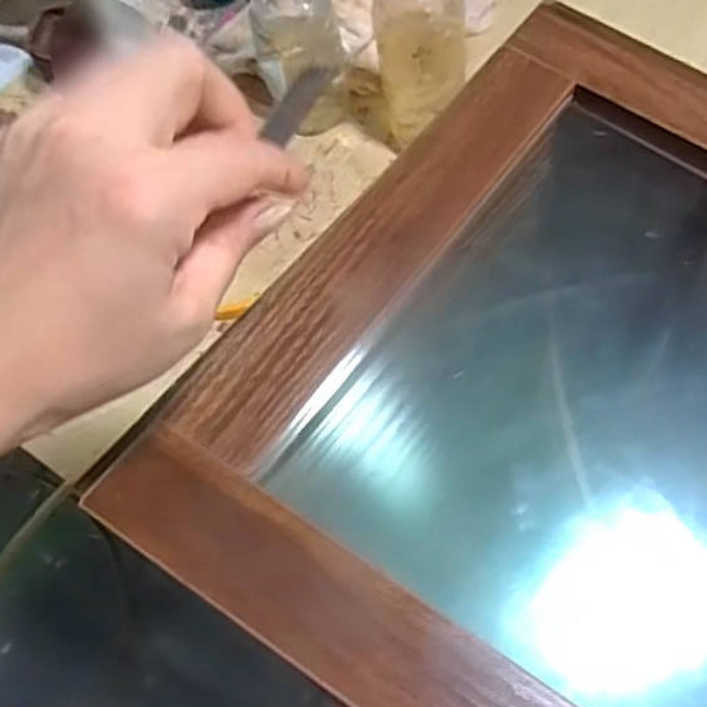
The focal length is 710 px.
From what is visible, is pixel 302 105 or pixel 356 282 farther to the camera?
pixel 356 282

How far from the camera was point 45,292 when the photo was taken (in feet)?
0.74

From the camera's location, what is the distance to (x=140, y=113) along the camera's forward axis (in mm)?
237

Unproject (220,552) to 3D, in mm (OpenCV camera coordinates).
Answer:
(-48, 77, 274)

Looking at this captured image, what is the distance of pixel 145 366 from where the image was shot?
24.5 centimetres

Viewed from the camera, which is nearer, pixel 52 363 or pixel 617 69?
pixel 52 363

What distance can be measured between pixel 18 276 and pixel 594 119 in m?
0.29

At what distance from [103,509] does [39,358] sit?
8.4cm

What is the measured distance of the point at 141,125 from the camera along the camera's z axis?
0.778ft

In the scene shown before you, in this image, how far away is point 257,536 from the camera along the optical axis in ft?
0.90

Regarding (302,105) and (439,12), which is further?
(439,12)

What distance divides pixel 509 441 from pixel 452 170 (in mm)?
349

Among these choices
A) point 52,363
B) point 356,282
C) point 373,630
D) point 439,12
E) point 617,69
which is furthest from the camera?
point 439,12

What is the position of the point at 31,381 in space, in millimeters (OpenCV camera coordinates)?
(-92, 11, 230)

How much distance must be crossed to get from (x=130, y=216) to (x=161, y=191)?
1.1cm

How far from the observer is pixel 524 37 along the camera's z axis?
1.280ft

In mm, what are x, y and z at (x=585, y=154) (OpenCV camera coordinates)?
(130, -108, 392)

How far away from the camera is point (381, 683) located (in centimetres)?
24.2

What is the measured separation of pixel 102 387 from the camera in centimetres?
24.1

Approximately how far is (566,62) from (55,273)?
0.28 m

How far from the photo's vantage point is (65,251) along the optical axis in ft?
0.73

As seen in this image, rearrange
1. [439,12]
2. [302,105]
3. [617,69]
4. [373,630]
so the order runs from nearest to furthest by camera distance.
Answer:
[373,630]
[302,105]
[617,69]
[439,12]

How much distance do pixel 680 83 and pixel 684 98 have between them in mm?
11
